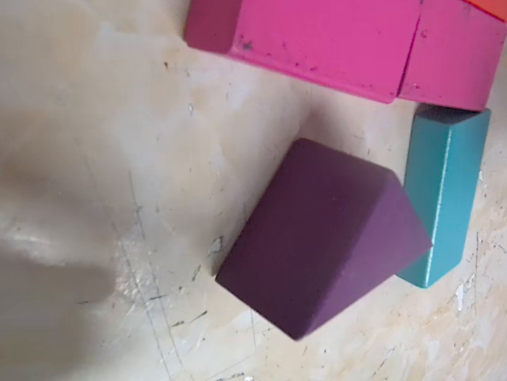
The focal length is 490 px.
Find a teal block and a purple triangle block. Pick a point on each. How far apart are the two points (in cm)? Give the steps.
Teal block: at (447, 131), depth ≈ 16.1 cm
Purple triangle block: at (335, 231), depth ≈ 11.0 cm
Gap in the image plane ≈ 5.4 cm
Depth gap = 16.1 - 11.0 = 5.1 cm
Straight-line distance = √(gap in the image plane² + depth gap²) = √(5.4² + 5.1²) = 7.4 cm
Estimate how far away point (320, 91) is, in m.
0.132
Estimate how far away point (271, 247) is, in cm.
11.8
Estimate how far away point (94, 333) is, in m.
0.103
